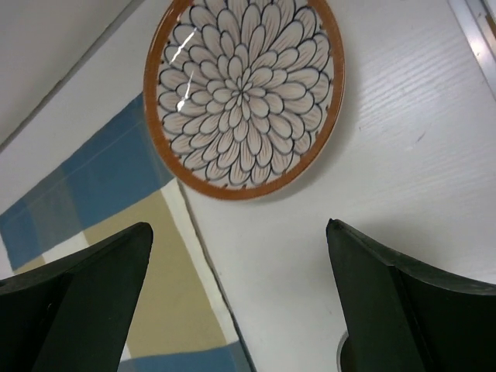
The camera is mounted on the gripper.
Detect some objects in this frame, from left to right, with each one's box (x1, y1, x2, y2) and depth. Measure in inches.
1. checkered cloth: [0, 95, 251, 372]; 15.7 in
2. floral patterned plate: [144, 0, 344, 199]; 11.7 in

